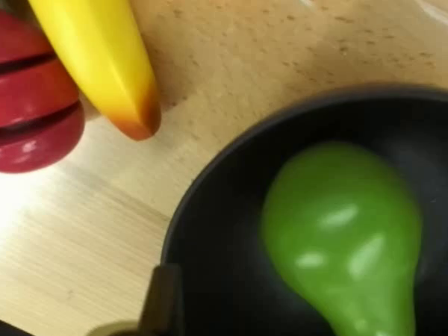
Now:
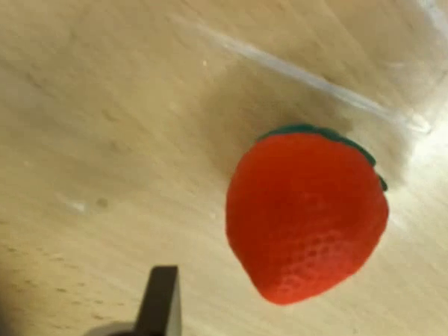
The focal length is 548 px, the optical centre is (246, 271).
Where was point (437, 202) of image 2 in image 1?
out of view
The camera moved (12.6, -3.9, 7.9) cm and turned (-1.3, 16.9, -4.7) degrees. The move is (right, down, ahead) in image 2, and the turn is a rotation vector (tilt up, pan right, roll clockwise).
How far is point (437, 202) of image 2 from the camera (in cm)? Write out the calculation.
In image 1: out of view, so can't triangulate
Estimated depth ≈ 19.3 cm
